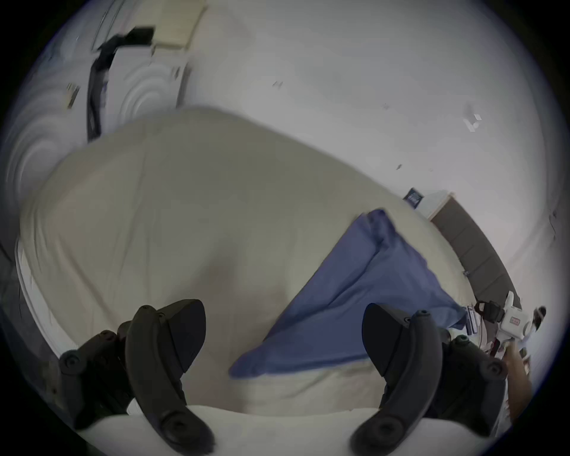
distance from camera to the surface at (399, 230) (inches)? 23.0 inches, roughly.
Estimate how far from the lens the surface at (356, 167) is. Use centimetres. 104.5 centimetres or so.
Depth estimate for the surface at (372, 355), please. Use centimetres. Estimated at 6.8 centimetres.
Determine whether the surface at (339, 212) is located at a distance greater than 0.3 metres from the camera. yes
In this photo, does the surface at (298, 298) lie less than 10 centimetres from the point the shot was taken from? no
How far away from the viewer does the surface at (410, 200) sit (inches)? Close to 44.4 inches.
